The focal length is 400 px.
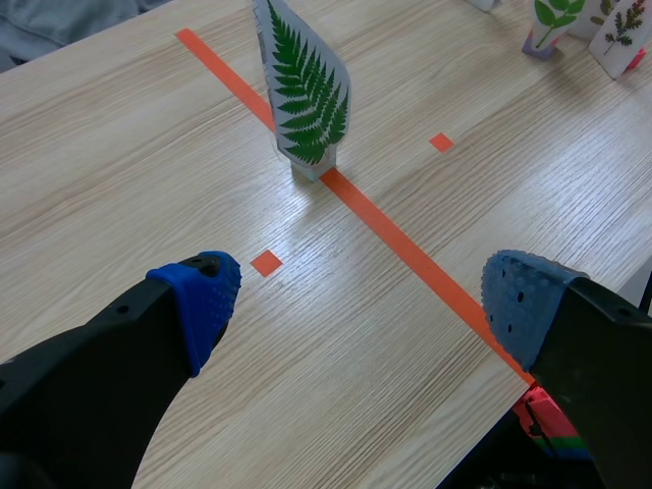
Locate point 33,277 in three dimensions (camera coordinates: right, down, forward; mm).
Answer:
(-251, 21, 335)

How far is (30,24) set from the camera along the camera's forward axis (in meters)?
0.62

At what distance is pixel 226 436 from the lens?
0.917 feet

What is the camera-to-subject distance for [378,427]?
0.929 ft

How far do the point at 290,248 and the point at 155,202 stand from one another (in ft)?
0.45

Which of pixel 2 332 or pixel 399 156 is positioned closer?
pixel 2 332

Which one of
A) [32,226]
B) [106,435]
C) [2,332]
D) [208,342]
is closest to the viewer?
[106,435]

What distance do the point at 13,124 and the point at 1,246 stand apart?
0.493ft

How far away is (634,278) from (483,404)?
179mm

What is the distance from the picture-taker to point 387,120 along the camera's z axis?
1.384 ft

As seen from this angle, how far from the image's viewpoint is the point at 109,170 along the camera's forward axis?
388mm

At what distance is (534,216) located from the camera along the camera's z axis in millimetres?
367

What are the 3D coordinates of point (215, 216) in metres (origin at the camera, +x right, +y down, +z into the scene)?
(-0.104, -0.034, 0.365)

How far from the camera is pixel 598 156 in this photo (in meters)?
0.40

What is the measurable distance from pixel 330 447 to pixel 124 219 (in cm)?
26.4

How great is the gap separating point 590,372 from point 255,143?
1.225 feet

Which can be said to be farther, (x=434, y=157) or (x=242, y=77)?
(x=242, y=77)

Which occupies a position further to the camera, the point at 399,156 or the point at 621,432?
the point at 399,156

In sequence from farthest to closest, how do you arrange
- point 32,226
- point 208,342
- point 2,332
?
point 32,226 → point 2,332 → point 208,342

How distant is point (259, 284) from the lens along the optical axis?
1.094ft

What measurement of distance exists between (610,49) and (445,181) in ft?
0.90

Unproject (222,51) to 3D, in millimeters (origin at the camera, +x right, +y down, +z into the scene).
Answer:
(-127, -240, 471)

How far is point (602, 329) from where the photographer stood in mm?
80
